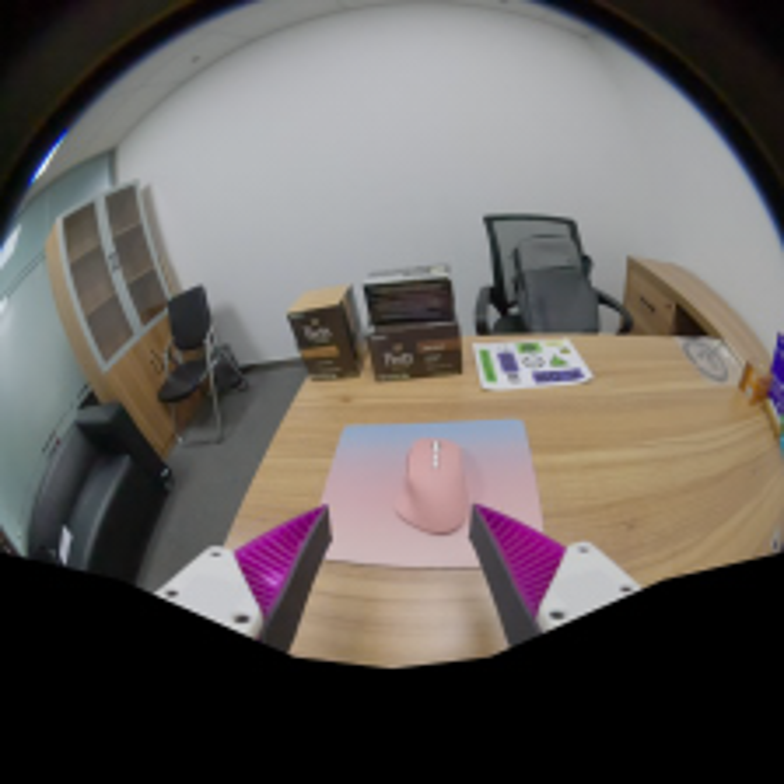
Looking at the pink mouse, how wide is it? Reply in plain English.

About 6.5 centimetres.

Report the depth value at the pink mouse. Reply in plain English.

Depth: 30.8 centimetres.

